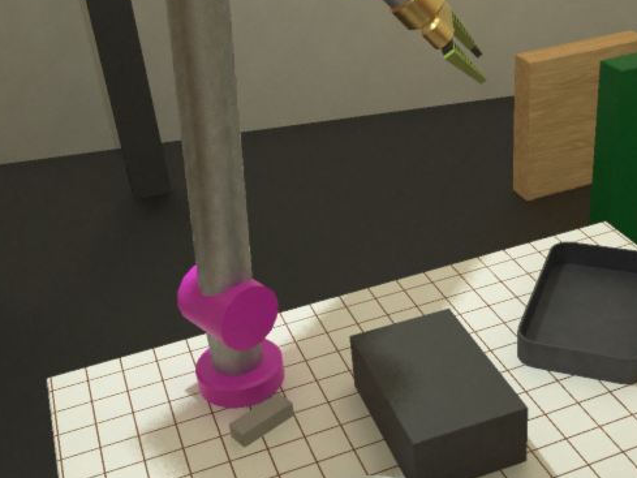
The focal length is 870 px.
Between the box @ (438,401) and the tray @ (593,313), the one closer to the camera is the box.
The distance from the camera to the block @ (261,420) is 104 centimeters.
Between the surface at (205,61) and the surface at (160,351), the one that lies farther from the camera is the surface at (160,351).
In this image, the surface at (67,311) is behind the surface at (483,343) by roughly 162 centimeters.
